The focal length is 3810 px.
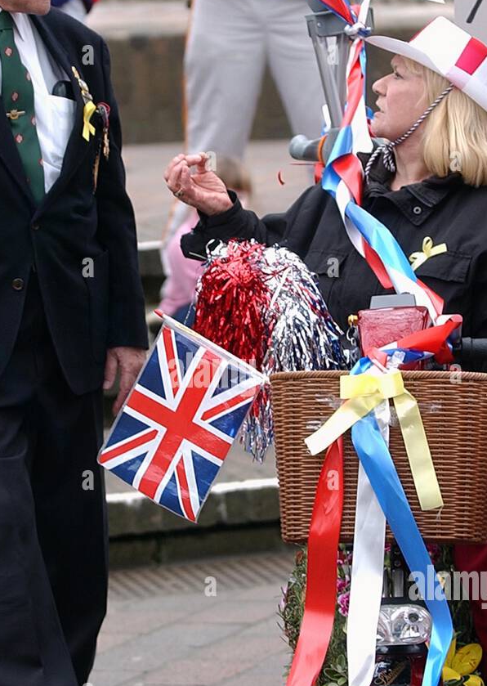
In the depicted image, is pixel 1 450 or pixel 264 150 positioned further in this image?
pixel 264 150

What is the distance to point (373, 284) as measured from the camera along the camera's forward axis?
8303mm

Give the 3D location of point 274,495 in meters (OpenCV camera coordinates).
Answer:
(0.11, 0.52, 12.95)

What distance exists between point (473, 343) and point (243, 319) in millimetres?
596

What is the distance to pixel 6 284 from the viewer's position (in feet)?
29.2

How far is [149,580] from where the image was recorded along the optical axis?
503 inches

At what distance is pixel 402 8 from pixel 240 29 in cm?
772

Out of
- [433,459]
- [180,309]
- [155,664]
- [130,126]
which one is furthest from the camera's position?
[130,126]

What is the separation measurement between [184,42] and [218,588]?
7511 mm

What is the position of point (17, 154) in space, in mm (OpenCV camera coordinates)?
(-526, -437, 8865)

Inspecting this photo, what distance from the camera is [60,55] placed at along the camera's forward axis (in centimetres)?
916

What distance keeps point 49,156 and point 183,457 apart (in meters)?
1.05

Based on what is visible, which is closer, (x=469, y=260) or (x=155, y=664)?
(x=469, y=260)

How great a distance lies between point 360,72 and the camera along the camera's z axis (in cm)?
846

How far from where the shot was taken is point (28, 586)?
8.78 metres

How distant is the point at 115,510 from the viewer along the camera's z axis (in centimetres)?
1273

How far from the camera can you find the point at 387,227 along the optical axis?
8.37 metres

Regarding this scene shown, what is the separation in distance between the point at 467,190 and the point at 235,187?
379cm

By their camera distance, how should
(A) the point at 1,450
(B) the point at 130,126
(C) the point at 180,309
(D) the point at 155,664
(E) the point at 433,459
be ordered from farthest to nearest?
(B) the point at 130,126
(C) the point at 180,309
(D) the point at 155,664
(A) the point at 1,450
(E) the point at 433,459

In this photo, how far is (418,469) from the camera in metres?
7.50

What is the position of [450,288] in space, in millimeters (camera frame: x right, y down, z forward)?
(444, -117, 8164)

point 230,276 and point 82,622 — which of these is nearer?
point 230,276

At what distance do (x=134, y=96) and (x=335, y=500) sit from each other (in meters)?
12.5
